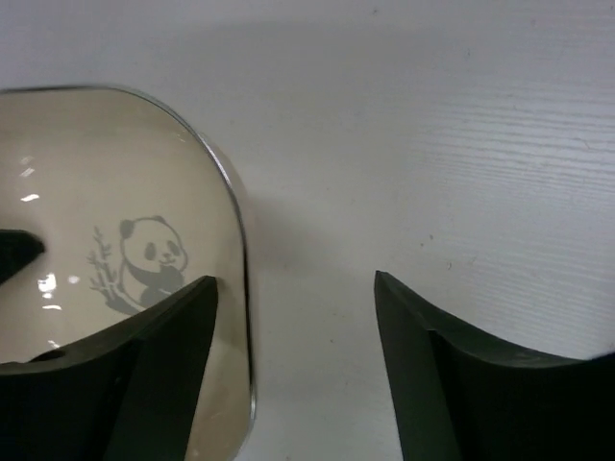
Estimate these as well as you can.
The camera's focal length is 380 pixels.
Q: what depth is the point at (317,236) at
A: 24.1 cm
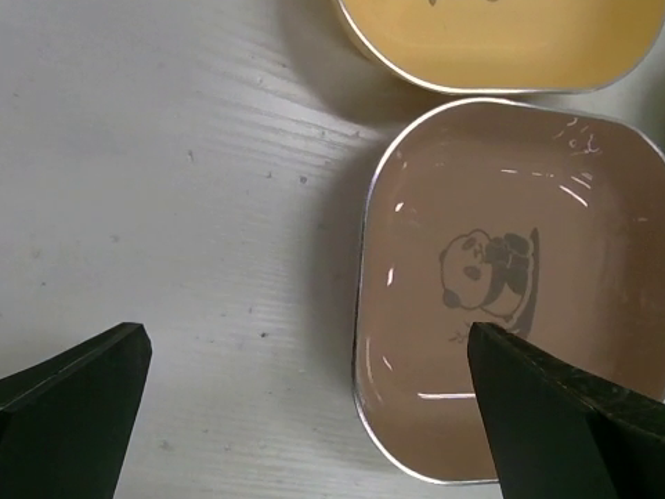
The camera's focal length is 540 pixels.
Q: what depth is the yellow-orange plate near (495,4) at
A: 23.1 cm
